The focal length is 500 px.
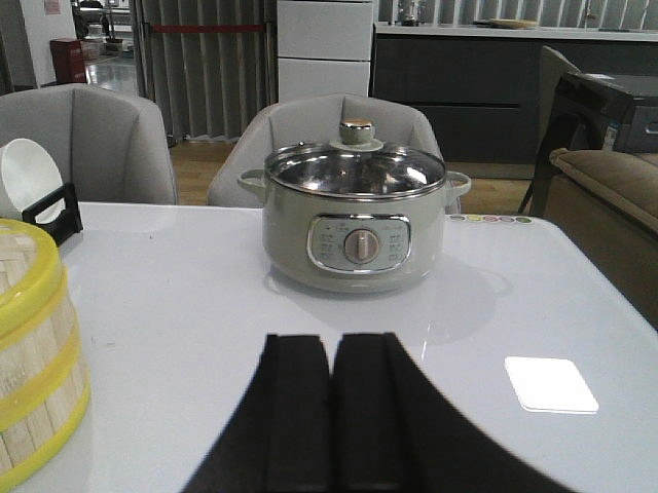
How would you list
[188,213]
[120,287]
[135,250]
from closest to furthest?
[120,287], [135,250], [188,213]

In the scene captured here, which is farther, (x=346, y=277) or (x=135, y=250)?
(x=135, y=250)

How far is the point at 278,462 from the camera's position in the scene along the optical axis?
7.6cm

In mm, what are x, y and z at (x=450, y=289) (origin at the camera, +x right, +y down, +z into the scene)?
(164, 71, 664)

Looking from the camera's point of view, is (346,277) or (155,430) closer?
(155,430)

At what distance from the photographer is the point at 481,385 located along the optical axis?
1.631ft

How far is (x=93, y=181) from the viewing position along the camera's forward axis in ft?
3.29

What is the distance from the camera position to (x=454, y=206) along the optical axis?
929 mm

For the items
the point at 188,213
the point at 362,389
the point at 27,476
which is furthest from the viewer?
the point at 188,213

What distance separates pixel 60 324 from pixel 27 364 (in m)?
0.04

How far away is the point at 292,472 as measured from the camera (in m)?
0.07

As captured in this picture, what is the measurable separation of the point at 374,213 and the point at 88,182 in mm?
685

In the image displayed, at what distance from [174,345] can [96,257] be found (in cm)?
25.0

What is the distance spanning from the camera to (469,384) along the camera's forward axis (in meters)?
0.50

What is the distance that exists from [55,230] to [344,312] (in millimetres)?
442

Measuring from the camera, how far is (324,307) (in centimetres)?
61.4

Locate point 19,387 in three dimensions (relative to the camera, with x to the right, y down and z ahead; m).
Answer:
(-0.222, 0.111, 0.369)

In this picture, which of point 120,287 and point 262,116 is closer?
point 120,287

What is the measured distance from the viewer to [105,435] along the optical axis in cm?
42.8

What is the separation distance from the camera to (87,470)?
0.40 m

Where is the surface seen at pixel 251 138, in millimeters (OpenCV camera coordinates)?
(-146, -189, 991)

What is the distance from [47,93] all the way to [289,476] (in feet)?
3.66

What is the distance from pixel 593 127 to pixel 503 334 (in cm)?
151.0
